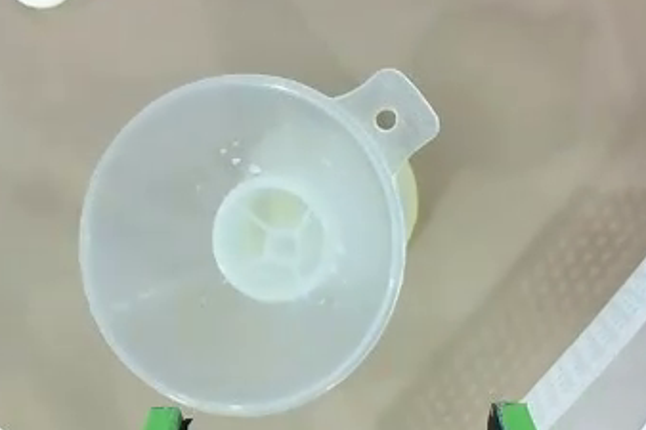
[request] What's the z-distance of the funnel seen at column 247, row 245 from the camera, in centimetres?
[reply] about 25.1 cm
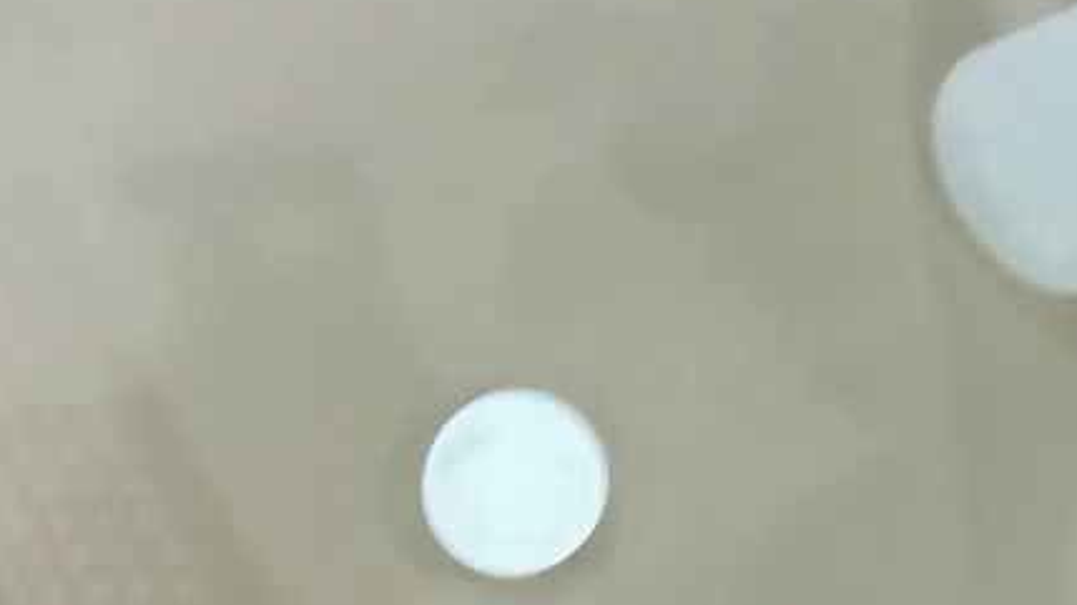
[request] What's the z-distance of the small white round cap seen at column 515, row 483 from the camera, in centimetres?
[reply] about 26.5 cm
